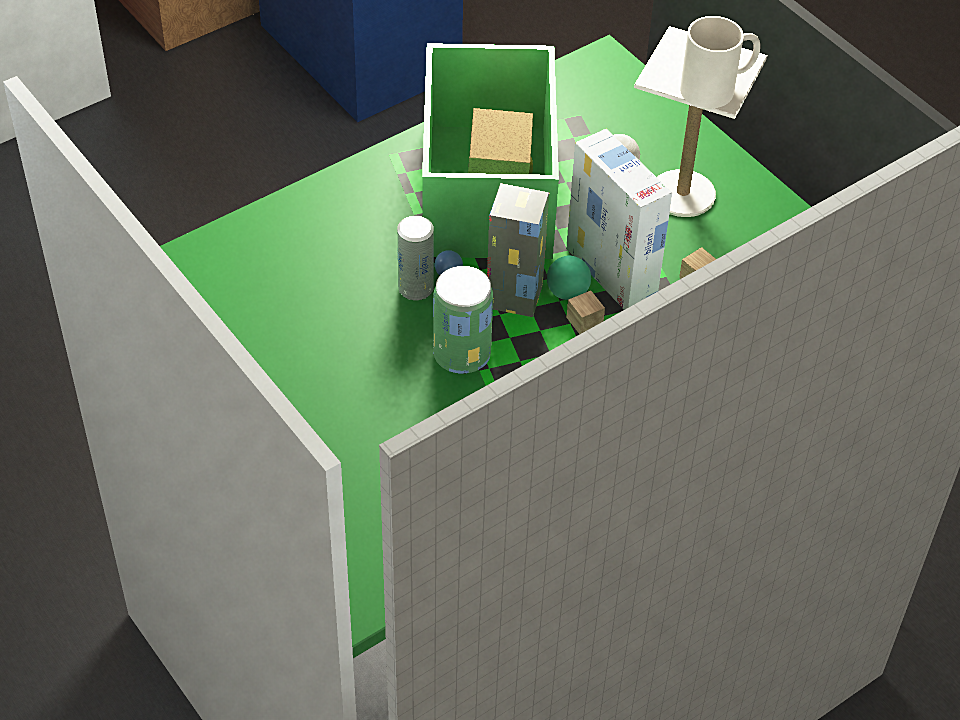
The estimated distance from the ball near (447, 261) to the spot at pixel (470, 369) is 0.2 metres.
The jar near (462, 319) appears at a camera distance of 2.5 metres.
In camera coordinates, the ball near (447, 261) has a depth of 2.7 metres.
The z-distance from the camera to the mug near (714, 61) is 2.6 metres.
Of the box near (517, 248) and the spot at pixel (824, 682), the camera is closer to the box near (517, 248).
